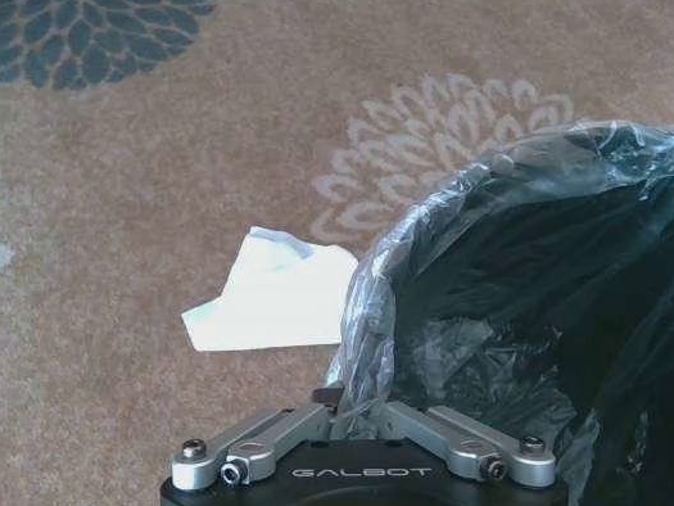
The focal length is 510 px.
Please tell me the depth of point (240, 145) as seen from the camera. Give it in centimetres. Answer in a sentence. From where the picture was taken, point (240, 145) is about 57.8 centimetres away.
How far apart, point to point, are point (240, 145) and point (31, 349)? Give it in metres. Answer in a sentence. The estimated distance from point (31, 349) to point (240, 145) is 0.300 metres.
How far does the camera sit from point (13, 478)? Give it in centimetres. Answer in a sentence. From the viewpoint of this photo, point (13, 478) is 39.2 centimetres away.
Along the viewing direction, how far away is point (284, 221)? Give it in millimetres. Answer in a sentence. Relative to the camera, point (284, 221) sits at a depth of 542 millimetres.
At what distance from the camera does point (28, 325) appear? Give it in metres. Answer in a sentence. Relative to the camera, point (28, 325) sits at a depth of 0.450 metres.
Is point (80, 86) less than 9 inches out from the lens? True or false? false
